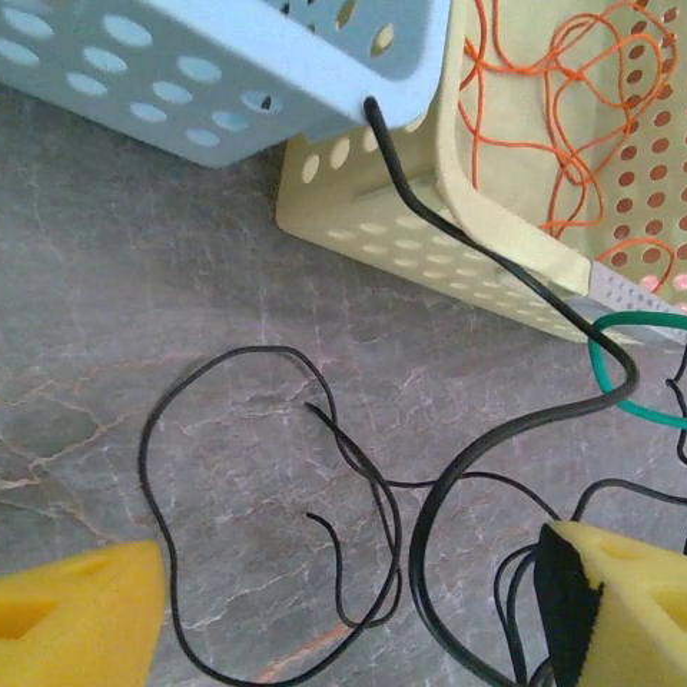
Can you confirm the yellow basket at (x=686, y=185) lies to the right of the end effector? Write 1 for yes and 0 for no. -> 1
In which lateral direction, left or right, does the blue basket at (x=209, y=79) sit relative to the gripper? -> Left.
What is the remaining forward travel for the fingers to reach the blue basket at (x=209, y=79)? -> 2.3 in from the fingertips.
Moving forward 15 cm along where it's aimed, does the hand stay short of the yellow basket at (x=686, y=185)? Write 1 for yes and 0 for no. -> 1
